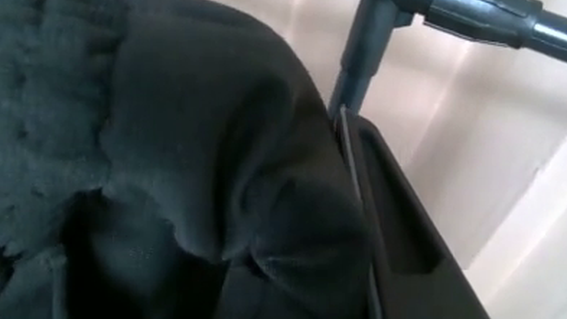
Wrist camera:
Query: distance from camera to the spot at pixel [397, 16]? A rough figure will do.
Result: 23 centimeters
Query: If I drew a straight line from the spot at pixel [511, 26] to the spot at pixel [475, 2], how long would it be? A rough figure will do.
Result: 2 centimeters
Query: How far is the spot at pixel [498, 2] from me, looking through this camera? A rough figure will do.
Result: 21 centimeters
